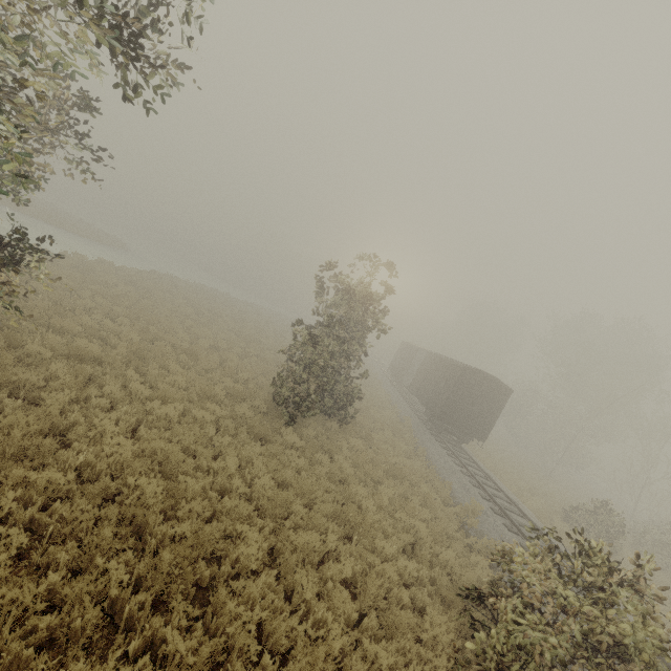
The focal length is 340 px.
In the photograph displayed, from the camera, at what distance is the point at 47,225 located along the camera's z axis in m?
30.8

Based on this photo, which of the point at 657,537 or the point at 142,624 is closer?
the point at 142,624

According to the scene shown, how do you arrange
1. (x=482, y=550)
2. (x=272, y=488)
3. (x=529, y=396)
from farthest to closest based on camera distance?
(x=529, y=396), (x=482, y=550), (x=272, y=488)

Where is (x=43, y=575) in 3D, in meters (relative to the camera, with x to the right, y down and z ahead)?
(-3.77, 3.10, 4.34)

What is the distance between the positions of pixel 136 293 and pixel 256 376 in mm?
9907

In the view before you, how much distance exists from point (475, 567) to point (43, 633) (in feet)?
29.6

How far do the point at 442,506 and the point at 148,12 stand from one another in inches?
558

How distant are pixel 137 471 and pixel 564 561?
13.7 m

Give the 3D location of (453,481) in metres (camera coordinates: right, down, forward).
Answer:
(5.18, 6.43, 14.74)

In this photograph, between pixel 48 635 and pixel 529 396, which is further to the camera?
pixel 529 396

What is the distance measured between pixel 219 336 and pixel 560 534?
19846 millimetres

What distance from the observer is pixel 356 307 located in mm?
14391

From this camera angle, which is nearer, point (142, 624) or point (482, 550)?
point (142, 624)

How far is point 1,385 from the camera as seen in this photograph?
7.04 meters

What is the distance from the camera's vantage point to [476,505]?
1207cm

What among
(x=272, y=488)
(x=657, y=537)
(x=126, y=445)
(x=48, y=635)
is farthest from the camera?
(x=657, y=537)

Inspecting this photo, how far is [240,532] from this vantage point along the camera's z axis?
6594 millimetres

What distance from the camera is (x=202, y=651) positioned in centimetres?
438

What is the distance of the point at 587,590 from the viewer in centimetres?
578

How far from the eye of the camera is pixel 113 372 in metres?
9.58

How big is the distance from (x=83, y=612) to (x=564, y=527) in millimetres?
19436

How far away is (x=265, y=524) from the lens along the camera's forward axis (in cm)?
705

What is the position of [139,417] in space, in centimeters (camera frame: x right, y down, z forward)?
(-493, 208, 846)
